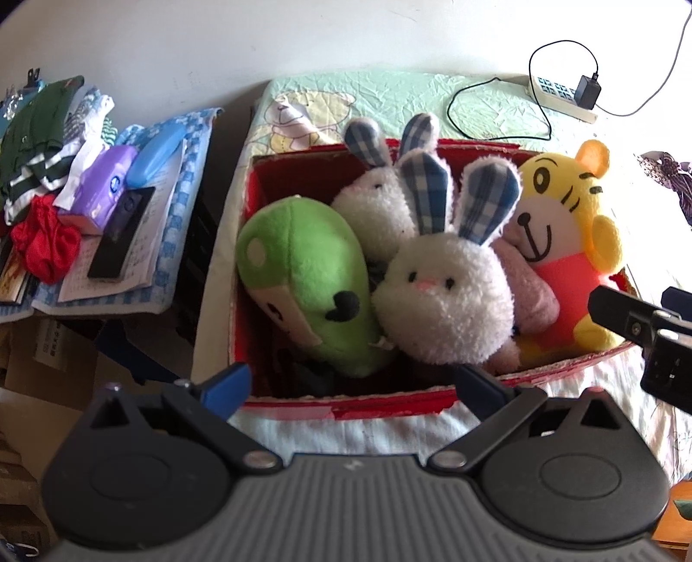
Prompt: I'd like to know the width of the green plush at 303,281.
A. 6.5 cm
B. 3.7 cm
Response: A

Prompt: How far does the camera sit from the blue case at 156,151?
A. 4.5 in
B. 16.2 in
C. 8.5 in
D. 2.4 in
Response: B

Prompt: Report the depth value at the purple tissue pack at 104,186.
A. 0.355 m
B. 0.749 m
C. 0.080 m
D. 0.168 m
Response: A

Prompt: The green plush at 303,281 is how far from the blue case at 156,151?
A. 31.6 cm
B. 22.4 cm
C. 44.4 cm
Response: C

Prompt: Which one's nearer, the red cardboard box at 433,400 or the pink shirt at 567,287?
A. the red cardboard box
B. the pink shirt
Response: A

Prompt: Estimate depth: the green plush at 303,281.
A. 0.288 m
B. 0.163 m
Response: B

